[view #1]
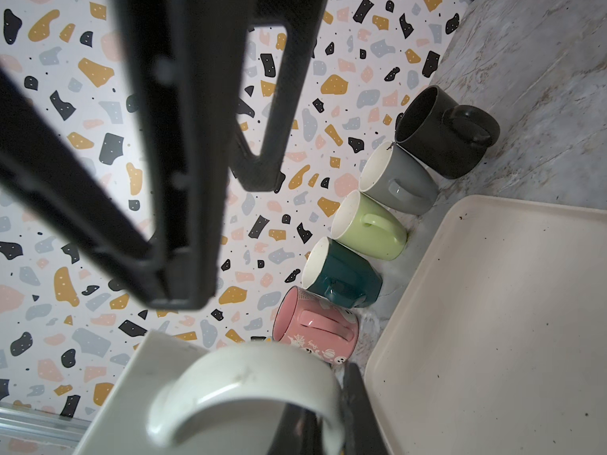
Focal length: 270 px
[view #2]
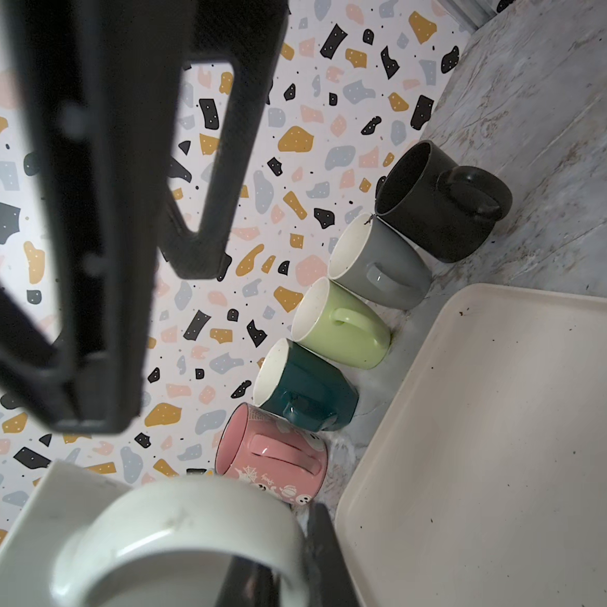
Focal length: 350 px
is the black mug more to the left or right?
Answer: Right.
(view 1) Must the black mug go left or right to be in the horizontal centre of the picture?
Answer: Left.
